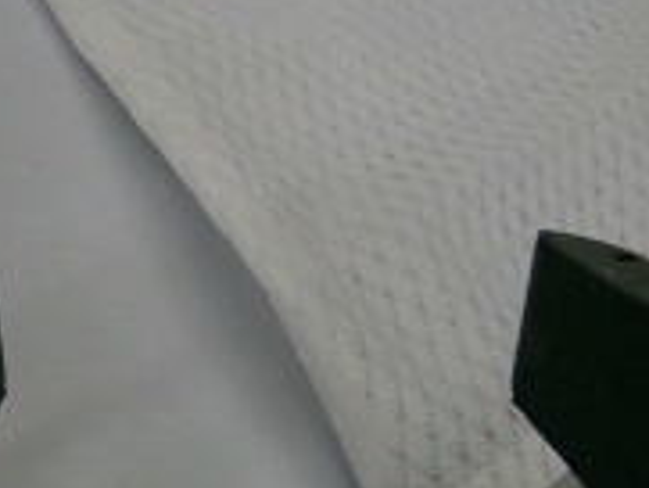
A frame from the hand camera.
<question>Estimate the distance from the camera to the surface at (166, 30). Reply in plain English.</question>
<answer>Approximately 18.5 centimeters.</answer>
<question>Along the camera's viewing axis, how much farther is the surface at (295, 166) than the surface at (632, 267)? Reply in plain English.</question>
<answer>Roughly 8.1 centimeters farther from the camera.</answer>
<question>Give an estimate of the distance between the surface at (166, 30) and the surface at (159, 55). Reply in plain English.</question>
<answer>roughly 0.8 centimeters</answer>
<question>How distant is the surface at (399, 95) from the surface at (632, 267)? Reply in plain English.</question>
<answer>About 10.9 centimeters apart.</answer>
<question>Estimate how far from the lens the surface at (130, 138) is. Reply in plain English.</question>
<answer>17.3 centimeters from the camera.</answer>
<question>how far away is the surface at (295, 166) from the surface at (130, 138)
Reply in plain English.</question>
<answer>Somewhere around 3.8 centimeters.</answer>
